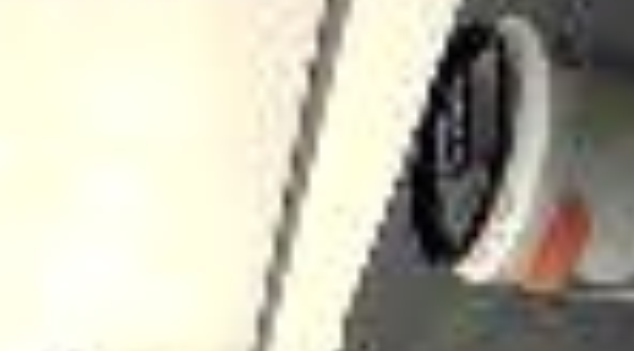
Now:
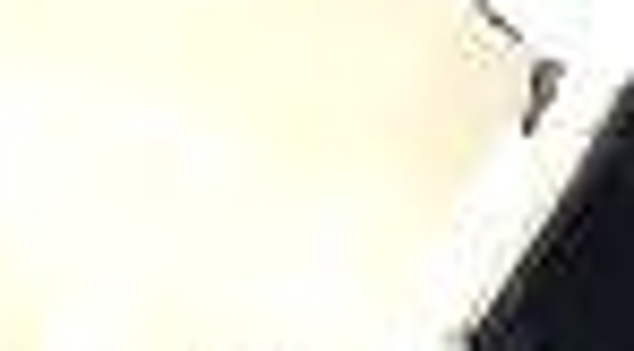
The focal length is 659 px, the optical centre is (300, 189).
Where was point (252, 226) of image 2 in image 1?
[53, 223]
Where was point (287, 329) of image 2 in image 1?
[82, 316]
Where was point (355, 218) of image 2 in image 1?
[151, 210]
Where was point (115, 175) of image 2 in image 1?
out of view
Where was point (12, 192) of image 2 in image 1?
out of view
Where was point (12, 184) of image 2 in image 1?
out of view
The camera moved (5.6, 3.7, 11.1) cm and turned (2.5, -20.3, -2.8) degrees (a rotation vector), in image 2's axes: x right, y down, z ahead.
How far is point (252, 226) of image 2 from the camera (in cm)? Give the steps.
In image 1: (53, 223)
Lens distortion: too large to triangulate
Depth ≈ 109.2 cm
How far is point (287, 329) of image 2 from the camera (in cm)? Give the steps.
In image 1: (82, 316)
Lens distortion: too large to triangulate
Depth ≈ 124.4 cm
